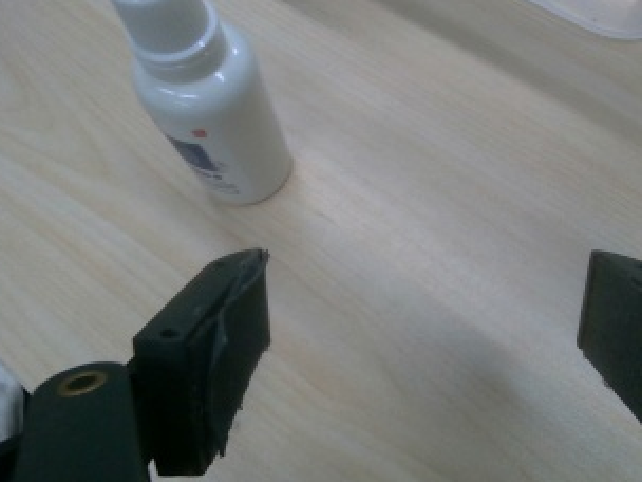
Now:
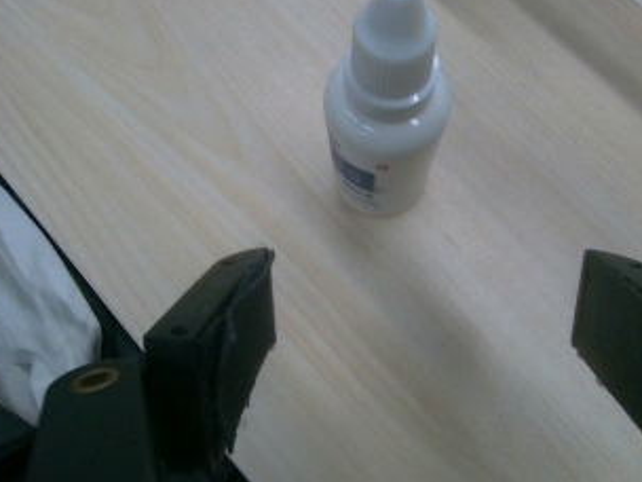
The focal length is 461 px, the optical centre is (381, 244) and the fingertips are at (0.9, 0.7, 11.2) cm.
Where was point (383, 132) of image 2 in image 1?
[187, 93]
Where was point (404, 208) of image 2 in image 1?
[271, 191]
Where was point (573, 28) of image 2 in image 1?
[420, 5]
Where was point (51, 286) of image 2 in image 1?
out of view
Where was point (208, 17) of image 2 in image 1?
[71, 56]
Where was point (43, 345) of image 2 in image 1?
out of view
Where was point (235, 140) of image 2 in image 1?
[102, 159]
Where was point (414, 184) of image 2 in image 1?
[267, 161]
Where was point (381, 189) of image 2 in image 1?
[221, 164]
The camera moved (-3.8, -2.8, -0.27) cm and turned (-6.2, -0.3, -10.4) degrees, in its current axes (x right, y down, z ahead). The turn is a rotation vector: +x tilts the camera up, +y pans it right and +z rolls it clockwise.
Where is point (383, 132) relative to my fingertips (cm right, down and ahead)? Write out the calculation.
Match in image 1: (187, 93)
Lens distortion: small
Without the rotation = (187, 93) rotated by (6.2, 0.3, 10.4) degrees = (217, 2)
Parallax in x = 217 - 383 = -166 px
Pixels from centre = 217 - 381 = -164 px
Depth = (focal length * move right - pixels from centre * move ahead) / parallax = (461 * (-3.8) - (-164) * (-0.27)) / (-166) = (-1751.8 - 44.28) / (-166) = -1796.08 / (-166) = 10.8 cm
Right of the camera = (x - centre x) * depth / focal length = (383 - 381) * 10.8 / 461 = 0.0 cm
Down from the camera = (y - centre y) * depth / focal length = (132 - 244) * 10.8 / 461 = -2.6 cm
Offset = (right, down, depth) - fingertips = (0.0, -2.6, 10.8) - (0.9, 0.7, 11.2) = (-0.9, -3.3, -0.4) cm
Is that point where the fingertips would close? no
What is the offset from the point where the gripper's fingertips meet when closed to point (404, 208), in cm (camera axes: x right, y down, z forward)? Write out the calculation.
Match in image 1: (271, 191)
Lens distortion: small
Without the rotation = (271, 191) rotated by (6.2, 0.3, 10.4) degrees = (287, 121)
Parallax in x = 287 - 404 = -117 px
Pixels from centre = 287 - 381 = -94 px
Depth = (focal length * move right - pixels from centre * move ahead) / parallax = (461 * (-3.8) - (-94) * (-0.27)) / (-117) = (-1751.8 - 25.38) / (-117) = -1777.18 / (-117) = 15.2 cm
Right of the camera = (x - centre x) * depth / focal length = (404 - 381) * 15.2 / 461 = 0.8 cm
Down from the camera = (y - centre y) * depth / focal length = (208 - 244) * 15.2 / 461 = -1.2 cm
Offset = (right, down, depth) - fingertips = (0.8, -1.2, 15.2) - (0.9, 0.7, 11.2) = (-0.1, -1.9, 4.0) cm
Is that point where the fingertips would close? no
